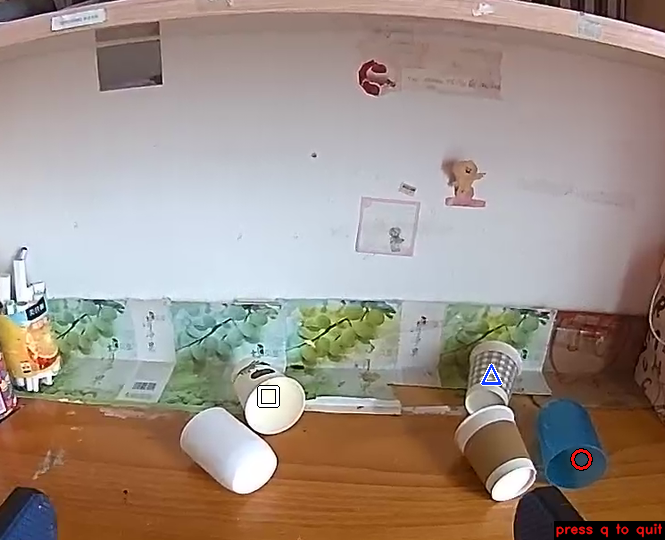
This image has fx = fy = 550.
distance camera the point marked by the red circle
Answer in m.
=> Approx. 0.555 m
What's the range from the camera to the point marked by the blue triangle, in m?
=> Approx. 0.643 m
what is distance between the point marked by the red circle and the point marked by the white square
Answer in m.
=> Approx. 0.368 m
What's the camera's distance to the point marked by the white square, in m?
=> Approx. 0.596 m
